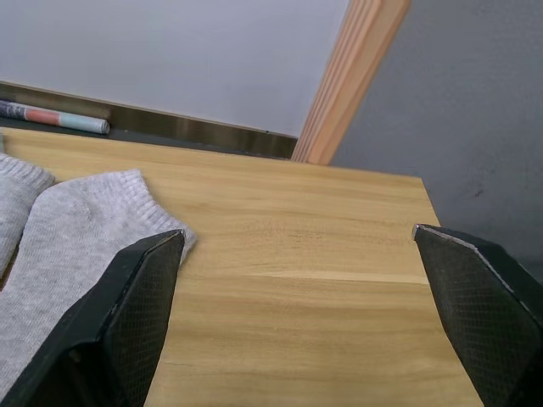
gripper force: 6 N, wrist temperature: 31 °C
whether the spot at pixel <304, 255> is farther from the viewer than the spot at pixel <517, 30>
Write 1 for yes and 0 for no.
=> 0
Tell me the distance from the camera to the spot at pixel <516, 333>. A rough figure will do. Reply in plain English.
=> The spot at pixel <516, 333> lies at roughly 6 cm from the camera.
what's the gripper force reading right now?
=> the gripper force is reading 6 N.
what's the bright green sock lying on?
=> the socks here are light grey rather than green, and they're lying on the wooden surface.
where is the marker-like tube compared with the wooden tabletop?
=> it's lying just behind the back edge of the wooden tabletop, on the left.
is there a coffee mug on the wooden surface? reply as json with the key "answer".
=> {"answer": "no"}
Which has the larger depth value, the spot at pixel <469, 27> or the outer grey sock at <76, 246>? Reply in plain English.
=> Of the spot at pixel <469, 27> and the outer grey sock at <76, 246>, the one sitting further away is the spot at pixel <469, 27>.
